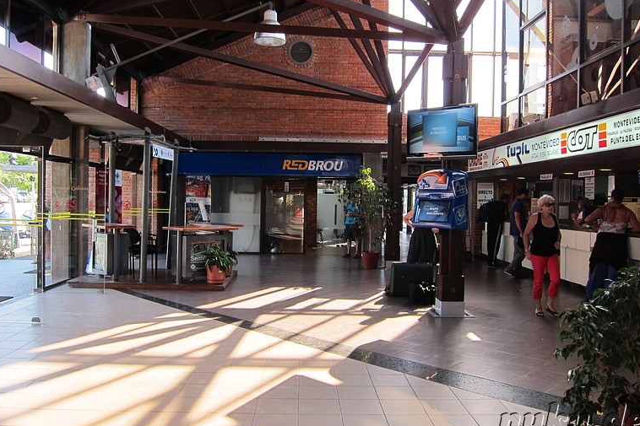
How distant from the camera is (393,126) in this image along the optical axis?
1140 cm

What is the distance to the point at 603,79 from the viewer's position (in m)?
8.27

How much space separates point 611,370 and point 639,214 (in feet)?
26.5

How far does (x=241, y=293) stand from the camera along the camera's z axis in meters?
8.21

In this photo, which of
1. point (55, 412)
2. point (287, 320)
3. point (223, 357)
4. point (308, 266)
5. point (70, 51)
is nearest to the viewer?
point (55, 412)

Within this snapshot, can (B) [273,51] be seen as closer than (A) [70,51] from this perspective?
No

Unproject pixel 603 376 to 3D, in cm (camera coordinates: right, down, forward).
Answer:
(149, 86, 273)

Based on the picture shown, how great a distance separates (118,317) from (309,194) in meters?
8.63

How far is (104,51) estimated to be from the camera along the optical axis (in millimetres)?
10616

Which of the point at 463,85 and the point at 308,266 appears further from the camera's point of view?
the point at 308,266

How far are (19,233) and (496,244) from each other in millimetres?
9600

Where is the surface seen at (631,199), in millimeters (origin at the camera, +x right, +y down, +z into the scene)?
(5702, -248, 9529)

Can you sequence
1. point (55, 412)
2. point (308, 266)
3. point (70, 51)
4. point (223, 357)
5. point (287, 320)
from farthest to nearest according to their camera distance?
1. point (308, 266)
2. point (70, 51)
3. point (287, 320)
4. point (223, 357)
5. point (55, 412)

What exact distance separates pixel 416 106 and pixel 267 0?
5102 millimetres

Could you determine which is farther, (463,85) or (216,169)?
(216,169)

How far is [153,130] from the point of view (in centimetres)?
1010

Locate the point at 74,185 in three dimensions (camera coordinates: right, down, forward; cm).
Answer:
(-419, -48, 875)

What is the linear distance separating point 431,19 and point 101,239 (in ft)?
20.7

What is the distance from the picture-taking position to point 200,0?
35.0ft

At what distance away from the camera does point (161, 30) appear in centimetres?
1115

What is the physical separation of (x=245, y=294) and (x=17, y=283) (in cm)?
399

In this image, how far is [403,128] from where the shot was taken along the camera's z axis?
14.3m

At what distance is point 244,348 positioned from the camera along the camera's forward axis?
511 cm
